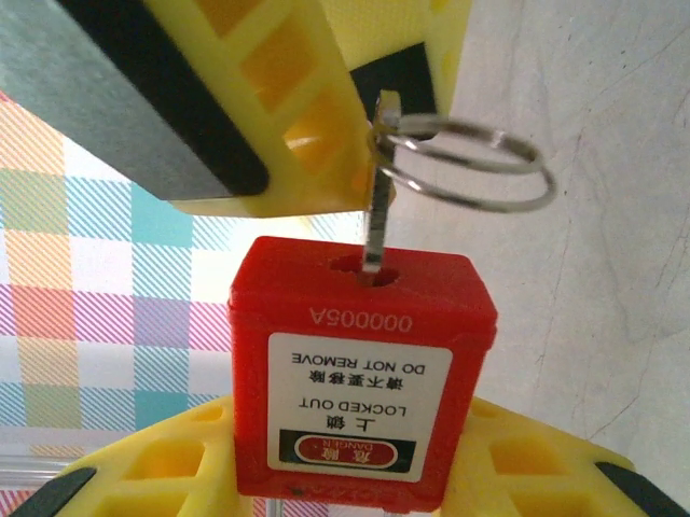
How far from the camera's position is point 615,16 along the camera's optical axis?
16.6 centimetres

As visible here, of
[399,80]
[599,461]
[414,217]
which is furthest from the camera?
[414,217]

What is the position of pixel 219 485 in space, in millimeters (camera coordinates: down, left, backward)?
(31, 17, -58)

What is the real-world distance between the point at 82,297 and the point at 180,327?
15.3 centimetres

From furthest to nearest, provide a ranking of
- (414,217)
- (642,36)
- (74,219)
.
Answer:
(74,219)
(414,217)
(642,36)

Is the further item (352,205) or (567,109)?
(567,109)

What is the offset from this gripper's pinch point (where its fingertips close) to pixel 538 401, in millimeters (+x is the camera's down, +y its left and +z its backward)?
(28, -89, -96)

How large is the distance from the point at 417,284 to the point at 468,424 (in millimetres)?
30

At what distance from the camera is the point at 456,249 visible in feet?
0.971

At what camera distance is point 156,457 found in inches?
2.72

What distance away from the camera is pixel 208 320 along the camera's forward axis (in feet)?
2.231

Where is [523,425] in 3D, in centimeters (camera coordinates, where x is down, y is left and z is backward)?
(2.9, -3.2, -7.4)

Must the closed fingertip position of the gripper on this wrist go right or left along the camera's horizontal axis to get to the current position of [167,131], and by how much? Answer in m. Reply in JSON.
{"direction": "left", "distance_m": 0.019}

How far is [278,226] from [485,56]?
41.2cm

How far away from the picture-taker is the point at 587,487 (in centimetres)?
5.7

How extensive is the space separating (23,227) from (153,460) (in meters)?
0.689

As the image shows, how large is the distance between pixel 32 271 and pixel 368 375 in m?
0.730

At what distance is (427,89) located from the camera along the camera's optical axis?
83mm

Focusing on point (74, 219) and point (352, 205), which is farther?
point (74, 219)

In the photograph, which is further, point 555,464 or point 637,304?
point 637,304

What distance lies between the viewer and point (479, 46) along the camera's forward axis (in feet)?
0.959

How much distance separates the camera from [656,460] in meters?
0.129

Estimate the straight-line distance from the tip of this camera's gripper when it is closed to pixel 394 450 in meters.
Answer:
0.026

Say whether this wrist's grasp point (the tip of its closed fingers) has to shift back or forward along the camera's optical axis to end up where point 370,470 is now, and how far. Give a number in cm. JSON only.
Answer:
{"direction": "back", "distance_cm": 2.2}

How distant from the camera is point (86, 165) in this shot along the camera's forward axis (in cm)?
58.4

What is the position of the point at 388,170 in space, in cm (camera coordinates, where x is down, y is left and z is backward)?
(-1.3, -0.7, -6.1)

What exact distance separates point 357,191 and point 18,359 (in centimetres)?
81.2
